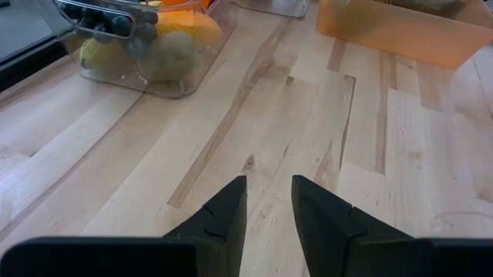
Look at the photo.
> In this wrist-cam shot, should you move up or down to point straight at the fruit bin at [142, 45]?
Camera frame says up.
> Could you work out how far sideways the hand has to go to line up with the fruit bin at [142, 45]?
From here, 114 millimetres left.
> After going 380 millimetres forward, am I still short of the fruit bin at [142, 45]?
no
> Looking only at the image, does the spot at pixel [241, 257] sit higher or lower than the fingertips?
The spot at pixel [241, 257] is lower in the image.
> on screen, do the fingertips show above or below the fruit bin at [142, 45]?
In the image, the fingertips are below the fruit bin at [142, 45].
